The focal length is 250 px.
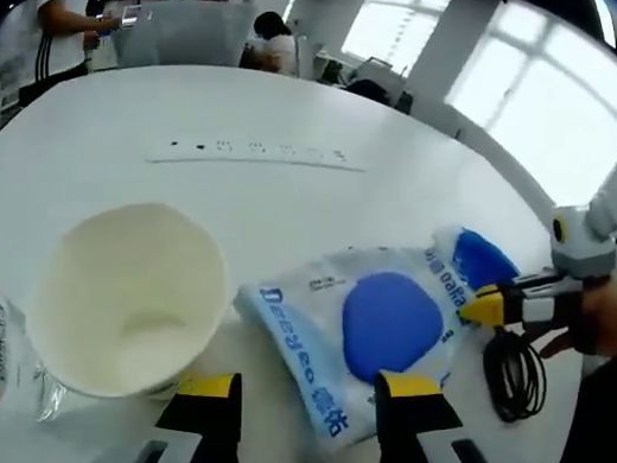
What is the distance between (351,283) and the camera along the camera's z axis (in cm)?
18.0

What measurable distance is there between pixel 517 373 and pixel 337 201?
0.968 ft

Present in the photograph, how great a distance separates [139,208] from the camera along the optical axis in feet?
0.29

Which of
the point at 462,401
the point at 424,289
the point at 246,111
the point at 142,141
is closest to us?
the point at 462,401

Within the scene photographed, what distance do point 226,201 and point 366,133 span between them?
1.130 feet

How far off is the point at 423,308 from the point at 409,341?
0.04m

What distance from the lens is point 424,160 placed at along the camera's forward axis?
0.47m

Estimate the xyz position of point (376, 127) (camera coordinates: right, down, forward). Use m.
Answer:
(0.150, -0.237, 0.520)

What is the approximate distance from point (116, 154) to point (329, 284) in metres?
0.28

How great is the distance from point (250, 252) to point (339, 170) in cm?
18.2

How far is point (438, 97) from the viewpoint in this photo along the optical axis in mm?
2149

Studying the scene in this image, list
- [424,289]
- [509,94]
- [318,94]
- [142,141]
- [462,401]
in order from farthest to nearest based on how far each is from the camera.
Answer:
1. [509,94]
2. [318,94]
3. [142,141]
4. [424,289]
5. [462,401]

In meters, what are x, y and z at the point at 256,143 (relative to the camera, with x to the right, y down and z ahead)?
(-0.068, -0.116, 0.312)

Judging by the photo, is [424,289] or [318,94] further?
[318,94]

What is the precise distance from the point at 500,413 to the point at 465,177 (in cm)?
53.9

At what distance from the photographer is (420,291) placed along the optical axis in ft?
0.65

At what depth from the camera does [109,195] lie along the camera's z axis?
0.610 feet

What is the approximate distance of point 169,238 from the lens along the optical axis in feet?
0.30

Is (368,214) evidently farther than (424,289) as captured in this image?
Yes

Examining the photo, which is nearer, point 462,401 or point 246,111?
point 462,401

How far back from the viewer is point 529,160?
1.45 m

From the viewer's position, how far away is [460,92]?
1.94 m

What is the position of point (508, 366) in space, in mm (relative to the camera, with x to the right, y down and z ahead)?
(198, 129, 163)
